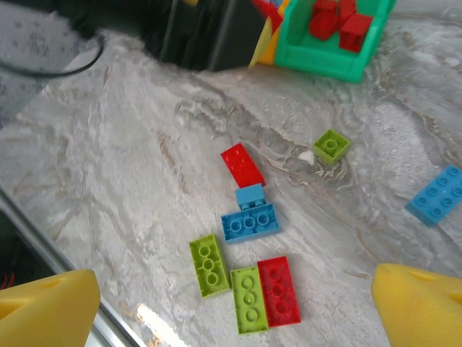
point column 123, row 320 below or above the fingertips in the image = below
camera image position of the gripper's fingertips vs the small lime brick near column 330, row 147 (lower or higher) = lower
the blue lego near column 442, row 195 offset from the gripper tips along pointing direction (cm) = 18.1
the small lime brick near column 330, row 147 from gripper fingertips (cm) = 29.0
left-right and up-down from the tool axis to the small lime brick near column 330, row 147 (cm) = right by 12.2, down by 4.7
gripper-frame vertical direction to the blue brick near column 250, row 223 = down
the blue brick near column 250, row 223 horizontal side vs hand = right
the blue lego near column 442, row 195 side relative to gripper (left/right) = right
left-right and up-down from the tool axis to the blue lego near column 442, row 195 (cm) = right by 21.6, down by 7.1
